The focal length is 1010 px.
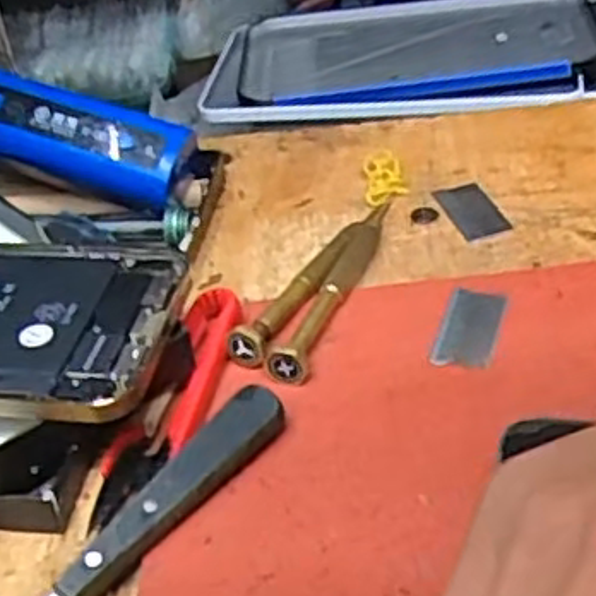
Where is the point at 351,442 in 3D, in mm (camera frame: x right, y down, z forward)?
(16, 43, 302)

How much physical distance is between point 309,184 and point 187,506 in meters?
0.190

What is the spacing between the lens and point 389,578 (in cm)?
26.4

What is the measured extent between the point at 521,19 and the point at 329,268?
0.240 metres

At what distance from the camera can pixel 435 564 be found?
10.40 inches

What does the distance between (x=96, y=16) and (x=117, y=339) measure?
2.098 ft

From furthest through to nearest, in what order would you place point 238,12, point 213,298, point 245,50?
1. point 238,12
2. point 245,50
3. point 213,298

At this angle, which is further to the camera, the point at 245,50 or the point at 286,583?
the point at 245,50

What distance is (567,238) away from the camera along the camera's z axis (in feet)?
1.247

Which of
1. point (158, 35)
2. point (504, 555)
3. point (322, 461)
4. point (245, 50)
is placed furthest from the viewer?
point (158, 35)

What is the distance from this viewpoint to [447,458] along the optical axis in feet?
0.962

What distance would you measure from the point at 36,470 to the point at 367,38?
13.17 inches

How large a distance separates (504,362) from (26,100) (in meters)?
0.212

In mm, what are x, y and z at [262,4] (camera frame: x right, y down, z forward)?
(-26, -212, 732)

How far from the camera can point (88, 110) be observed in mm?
399

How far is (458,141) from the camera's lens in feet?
1.468

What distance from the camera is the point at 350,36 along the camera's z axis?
547 millimetres

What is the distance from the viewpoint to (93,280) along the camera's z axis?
0.330 meters

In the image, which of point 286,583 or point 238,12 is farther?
point 238,12

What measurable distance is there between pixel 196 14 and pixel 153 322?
1.758 feet

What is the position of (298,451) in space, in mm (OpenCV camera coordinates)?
(0, 46, 301)

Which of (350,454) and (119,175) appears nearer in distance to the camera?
(350,454)

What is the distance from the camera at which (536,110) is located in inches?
18.00
